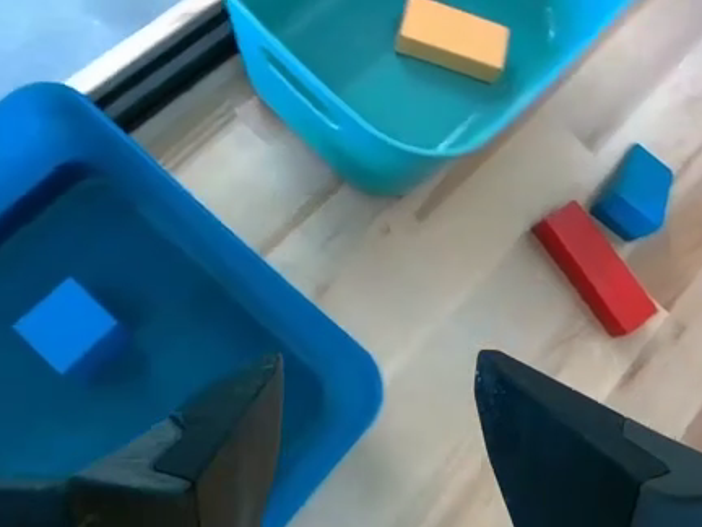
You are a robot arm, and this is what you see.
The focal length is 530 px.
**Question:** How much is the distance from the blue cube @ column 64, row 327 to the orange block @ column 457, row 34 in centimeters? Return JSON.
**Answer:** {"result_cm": 25.1}

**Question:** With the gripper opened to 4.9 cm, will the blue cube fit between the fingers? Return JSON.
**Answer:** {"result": true}

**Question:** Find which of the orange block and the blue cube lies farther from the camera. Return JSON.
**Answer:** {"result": "orange block"}

